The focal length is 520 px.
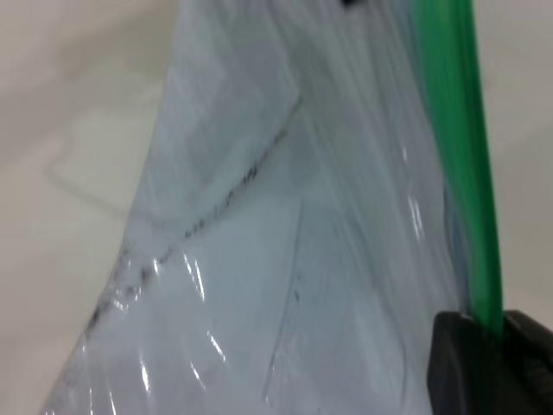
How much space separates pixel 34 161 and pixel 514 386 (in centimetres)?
29.3

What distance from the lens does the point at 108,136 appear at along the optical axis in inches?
12.05

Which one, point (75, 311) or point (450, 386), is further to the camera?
point (75, 311)

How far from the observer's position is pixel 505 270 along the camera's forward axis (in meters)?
0.240

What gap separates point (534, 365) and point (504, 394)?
14 mm

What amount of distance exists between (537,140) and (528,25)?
66 mm

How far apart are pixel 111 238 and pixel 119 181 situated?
3.2 centimetres

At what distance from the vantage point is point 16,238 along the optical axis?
30.1cm

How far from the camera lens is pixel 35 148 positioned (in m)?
0.317

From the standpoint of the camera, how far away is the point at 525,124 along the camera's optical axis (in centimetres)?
25.9

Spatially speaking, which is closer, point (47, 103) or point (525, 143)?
point (525, 143)

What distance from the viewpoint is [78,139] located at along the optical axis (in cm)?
31.1

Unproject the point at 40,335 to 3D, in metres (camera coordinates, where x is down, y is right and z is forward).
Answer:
(0.065, -0.122, 0.279)

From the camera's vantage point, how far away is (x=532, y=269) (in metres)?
0.238

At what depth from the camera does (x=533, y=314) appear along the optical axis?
23.2 centimetres

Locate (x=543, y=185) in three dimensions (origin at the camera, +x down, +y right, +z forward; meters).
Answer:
(-0.012, 0.127, 0.248)

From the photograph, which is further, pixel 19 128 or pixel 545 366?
pixel 19 128
